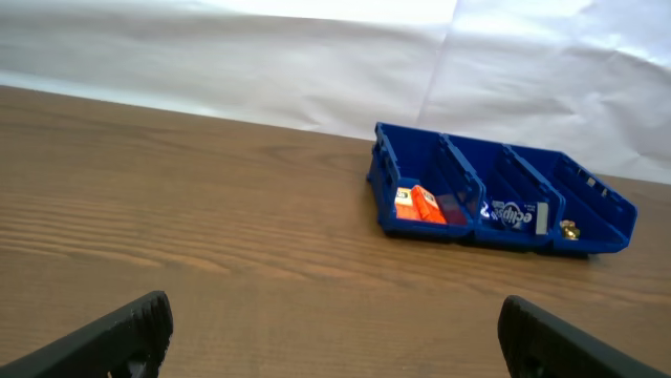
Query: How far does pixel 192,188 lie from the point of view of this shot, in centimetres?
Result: 42 centimeters.
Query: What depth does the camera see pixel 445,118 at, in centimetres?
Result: 60 centimeters.
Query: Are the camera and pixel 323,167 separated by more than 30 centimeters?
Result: Yes.
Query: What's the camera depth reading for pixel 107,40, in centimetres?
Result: 53 centimeters.
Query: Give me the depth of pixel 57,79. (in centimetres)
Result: 56 centimeters.
